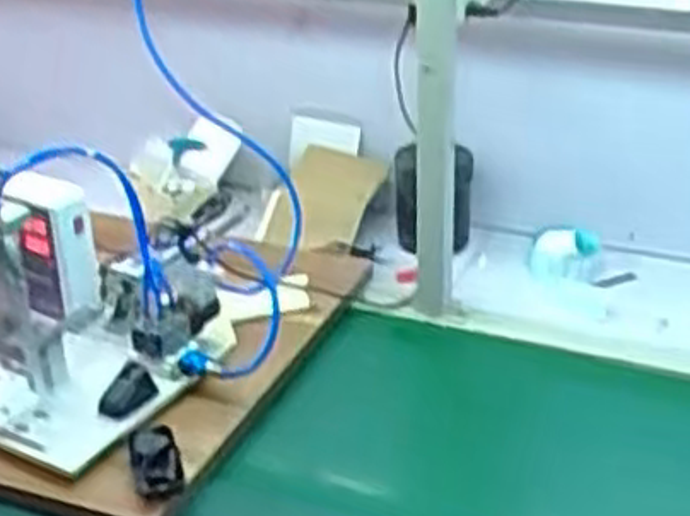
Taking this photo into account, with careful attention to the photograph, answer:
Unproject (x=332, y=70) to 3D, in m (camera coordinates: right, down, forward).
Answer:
(-0.019, -0.282, 1.722)

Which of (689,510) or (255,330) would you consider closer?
(689,510)

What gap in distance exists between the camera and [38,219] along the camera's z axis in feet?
4.599

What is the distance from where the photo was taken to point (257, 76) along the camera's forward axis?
1841 millimetres

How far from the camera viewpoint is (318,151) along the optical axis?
1.794 m

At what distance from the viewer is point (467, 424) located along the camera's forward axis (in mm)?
1436

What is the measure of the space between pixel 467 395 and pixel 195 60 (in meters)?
0.792

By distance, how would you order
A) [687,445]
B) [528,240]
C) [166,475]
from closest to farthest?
1. [166,475]
2. [687,445]
3. [528,240]

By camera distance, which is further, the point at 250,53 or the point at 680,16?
the point at 250,53

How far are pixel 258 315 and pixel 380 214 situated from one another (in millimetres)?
332

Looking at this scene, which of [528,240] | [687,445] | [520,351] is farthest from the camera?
[528,240]

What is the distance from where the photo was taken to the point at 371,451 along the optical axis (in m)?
1.427

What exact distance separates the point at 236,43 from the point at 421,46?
0.432 m

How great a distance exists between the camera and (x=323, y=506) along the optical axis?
49.14 inches

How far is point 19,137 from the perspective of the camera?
1.937 meters

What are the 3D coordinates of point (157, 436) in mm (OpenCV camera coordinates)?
(-206, 197, 1258)

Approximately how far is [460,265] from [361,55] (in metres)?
0.340

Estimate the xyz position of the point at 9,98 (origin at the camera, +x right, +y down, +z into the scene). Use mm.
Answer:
(-553, -263, 1893)

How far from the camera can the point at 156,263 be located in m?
1.407

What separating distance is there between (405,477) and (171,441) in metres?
0.311

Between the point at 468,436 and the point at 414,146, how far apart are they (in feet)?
1.411

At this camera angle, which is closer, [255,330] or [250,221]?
[255,330]

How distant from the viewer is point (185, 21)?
6.161ft
